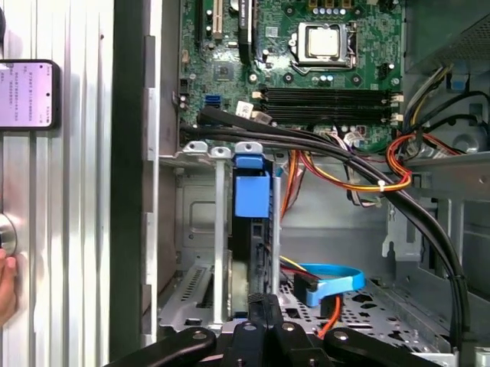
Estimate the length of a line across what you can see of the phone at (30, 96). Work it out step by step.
True size ≈ 8.0 cm
Edge pixels: (30, 59), (30, 129)
Size in pixels = 129 − 59 = 70 px
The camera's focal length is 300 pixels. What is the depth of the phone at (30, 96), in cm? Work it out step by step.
Depth = focal length × true size / size in pixels = 300 × 8.0 / 70 = 34.3 cm
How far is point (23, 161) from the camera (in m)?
0.354
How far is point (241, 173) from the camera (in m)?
0.196
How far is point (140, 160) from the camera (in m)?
0.179
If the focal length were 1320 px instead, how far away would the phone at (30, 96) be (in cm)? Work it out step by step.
Depth = focal length × true size / size in pixels = 1320 × 8.0 / 70 = 150.9 cm
